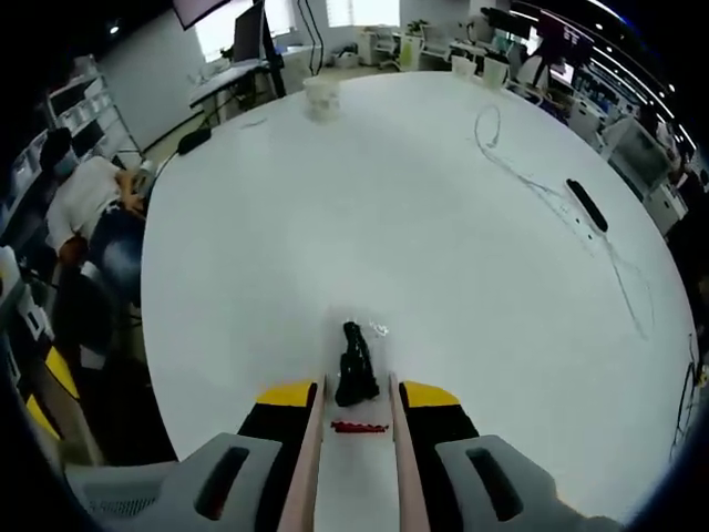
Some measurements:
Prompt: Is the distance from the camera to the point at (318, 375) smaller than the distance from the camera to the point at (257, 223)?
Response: yep

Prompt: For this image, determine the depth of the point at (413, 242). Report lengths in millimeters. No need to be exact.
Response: 231 mm

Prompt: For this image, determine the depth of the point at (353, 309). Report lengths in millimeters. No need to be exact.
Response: 201 mm

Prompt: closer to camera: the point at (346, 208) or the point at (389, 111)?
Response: the point at (346, 208)

